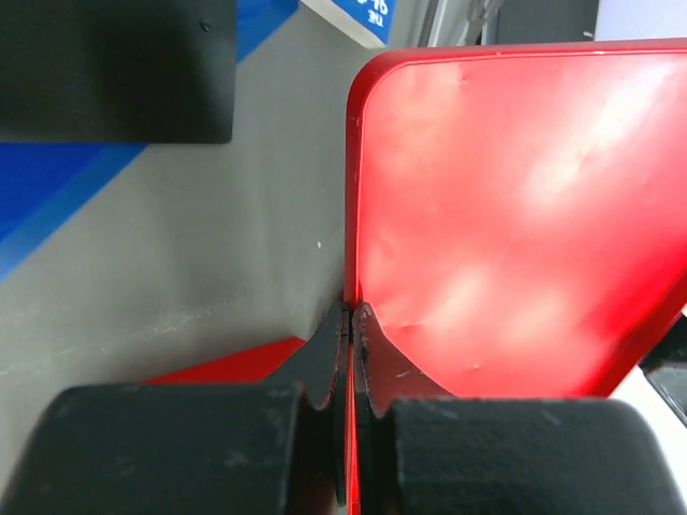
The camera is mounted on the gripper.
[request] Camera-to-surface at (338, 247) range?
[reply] about 16.7 inches
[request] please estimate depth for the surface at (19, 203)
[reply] about 8.7 inches
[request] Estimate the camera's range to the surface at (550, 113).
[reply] about 5.3 inches
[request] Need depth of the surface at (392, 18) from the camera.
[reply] about 14.7 inches
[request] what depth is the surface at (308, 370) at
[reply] about 3.4 inches
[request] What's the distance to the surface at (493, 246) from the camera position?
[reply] about 6.5 inches
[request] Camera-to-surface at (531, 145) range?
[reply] about 5.5 inches
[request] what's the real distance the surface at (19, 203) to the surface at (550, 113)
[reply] about 10.0 inches
